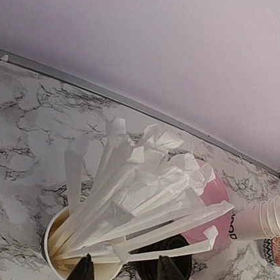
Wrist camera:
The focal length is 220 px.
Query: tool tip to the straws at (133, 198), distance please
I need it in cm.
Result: about 6.0 centimetres
